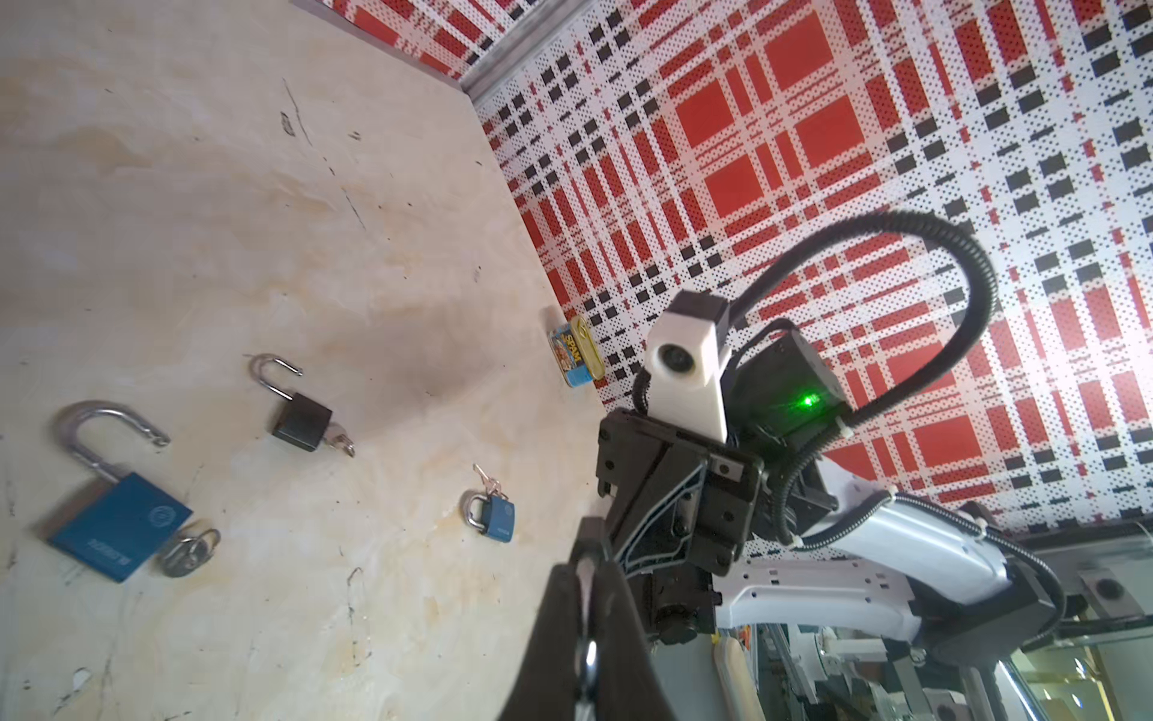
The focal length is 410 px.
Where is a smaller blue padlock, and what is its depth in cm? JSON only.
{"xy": [494, 524], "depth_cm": 40.5}
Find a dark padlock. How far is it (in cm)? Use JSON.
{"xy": [302, 426], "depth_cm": 28.6}
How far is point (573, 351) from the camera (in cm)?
63.7
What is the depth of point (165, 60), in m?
0.302
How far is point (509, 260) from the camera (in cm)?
62.9
